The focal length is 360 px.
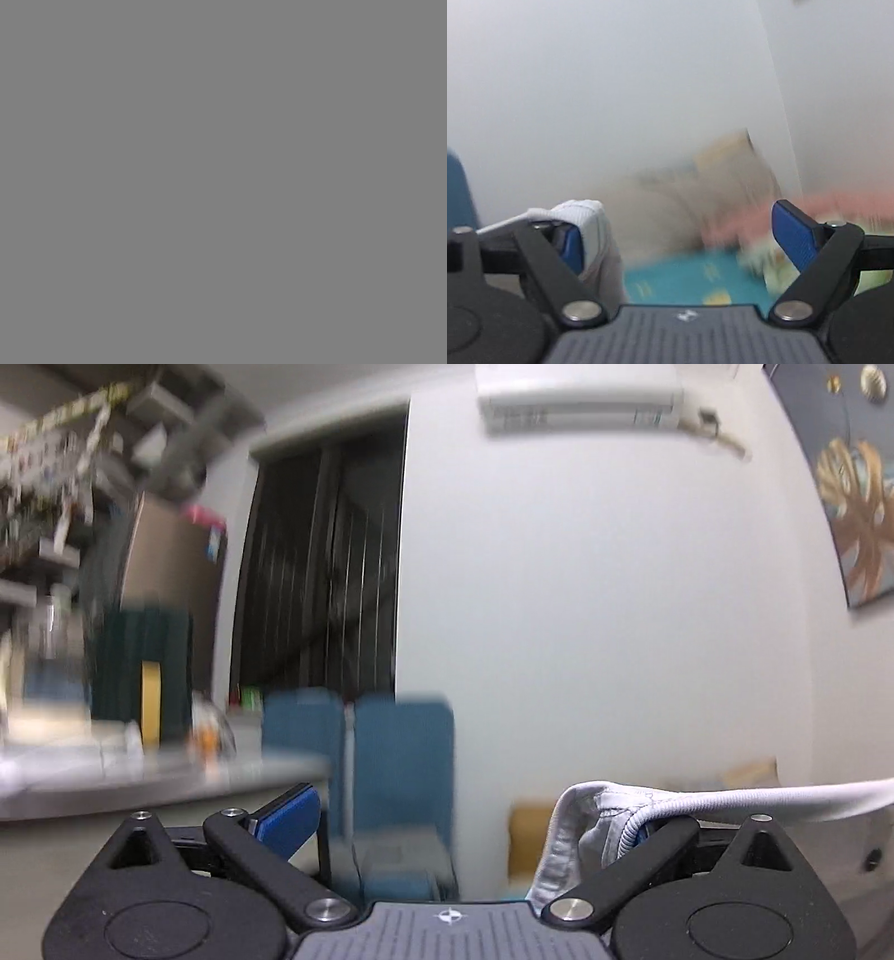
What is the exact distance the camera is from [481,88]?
1.220 m

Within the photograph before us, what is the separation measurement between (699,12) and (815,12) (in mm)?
492

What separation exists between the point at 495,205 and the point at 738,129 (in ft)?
3.282

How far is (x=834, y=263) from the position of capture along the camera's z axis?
75 mm

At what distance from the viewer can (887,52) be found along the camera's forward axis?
0.723 meters

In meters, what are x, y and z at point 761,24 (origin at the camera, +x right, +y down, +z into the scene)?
(0.364, -0.625, 1.318)

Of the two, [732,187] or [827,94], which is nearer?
[827,94]

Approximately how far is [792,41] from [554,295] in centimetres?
127.4

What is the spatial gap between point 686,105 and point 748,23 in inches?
16.60

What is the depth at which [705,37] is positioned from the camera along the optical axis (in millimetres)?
1300

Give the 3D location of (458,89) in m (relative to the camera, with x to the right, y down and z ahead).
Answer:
(-0.836, -0.326, 1.206)

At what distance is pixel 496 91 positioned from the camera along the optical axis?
1229 mm

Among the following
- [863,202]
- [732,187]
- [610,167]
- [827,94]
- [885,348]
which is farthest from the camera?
[610,167]

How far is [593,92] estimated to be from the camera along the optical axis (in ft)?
4.195

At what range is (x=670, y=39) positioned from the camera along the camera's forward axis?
1284 millimetres

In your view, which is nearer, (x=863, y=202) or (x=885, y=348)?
(x=885, y=348)

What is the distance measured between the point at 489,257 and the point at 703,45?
4.411 feet

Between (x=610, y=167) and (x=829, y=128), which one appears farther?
(x=610, y=167)

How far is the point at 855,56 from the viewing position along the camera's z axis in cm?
85.1

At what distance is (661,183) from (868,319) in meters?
1.155

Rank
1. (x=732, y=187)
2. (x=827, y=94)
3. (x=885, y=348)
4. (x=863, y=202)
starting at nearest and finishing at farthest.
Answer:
(x=885, y=348) → (x=863, y=202) → (x=827, y=94) → (x=732, y=187)

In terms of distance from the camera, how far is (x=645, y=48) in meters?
1.278

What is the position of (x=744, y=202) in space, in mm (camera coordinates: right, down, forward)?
(242, 72, 1174)
